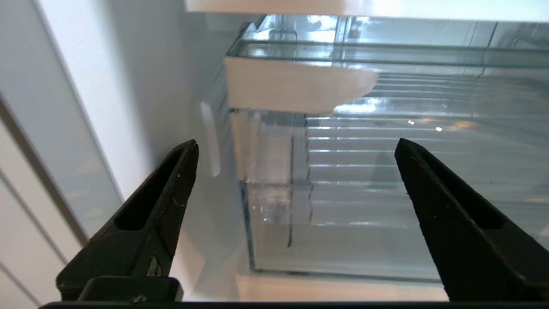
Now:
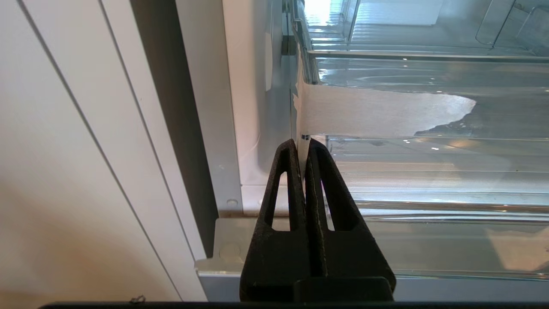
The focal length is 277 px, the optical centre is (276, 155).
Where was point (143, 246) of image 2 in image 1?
out of view
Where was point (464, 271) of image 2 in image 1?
out of view
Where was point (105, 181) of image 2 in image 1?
out of view
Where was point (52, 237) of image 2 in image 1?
out of view
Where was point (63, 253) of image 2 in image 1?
out of view
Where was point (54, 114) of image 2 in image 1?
out of view
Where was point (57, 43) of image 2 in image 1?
out of view
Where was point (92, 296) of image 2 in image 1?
out of view
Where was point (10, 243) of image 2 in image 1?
out of view
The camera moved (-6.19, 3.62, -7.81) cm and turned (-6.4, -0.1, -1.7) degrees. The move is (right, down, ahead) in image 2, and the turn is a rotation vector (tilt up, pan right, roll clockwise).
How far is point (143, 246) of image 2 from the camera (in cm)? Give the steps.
Same point in image 1: out of view, so can't triangulate
Depth ≈ 39.9 cm
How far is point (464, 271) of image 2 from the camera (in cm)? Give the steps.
Same point in image 1: out of view, so can't triangulate
Depth ≈ 25.8 cm
